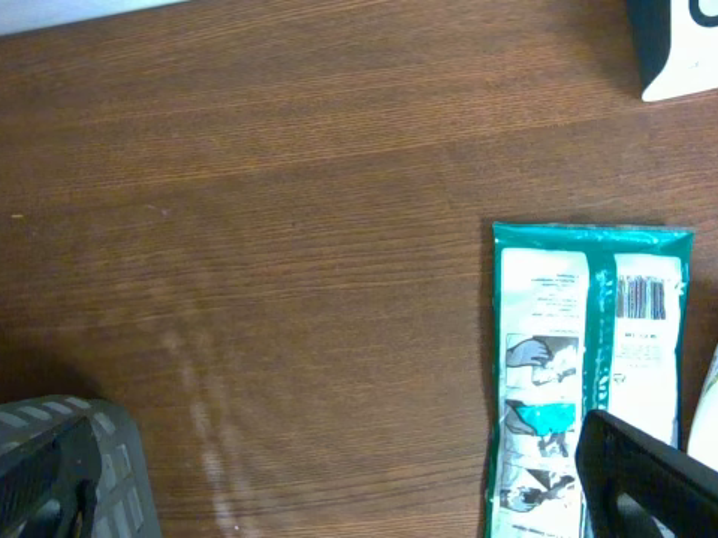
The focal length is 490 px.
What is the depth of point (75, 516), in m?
0.09
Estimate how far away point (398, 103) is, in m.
0.38
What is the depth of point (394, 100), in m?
0.38
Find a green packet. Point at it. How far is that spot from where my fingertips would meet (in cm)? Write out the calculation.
Where the fingertips would meet: pixel (336, 441), depth: about 9.5 cm
Green packet: pixel (590, 289), depth: about 34.5 cm
Forward = object depth - fingertip depth = 34.5 - 9.5 = 25.0 cm
Right of the fingertips: about 17.9 cm
Down from the fingertips: about -2.0 cm
Distance = sqrt(forward^2 + right^2 + down^2) = sqrt(25.0^2 + 17.9^2 + (-2.0)^2) = 30.8 cm
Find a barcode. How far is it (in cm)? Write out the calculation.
Location: (640, 301)
Opposite edges: (617, 298), (663, 298)
Apparent size = 663 - 617 = 46 px
True size: about 3.3 cm
Depth = focal length * true size / apparent size = 490 * 3.3 / 46 = 35.2 cm
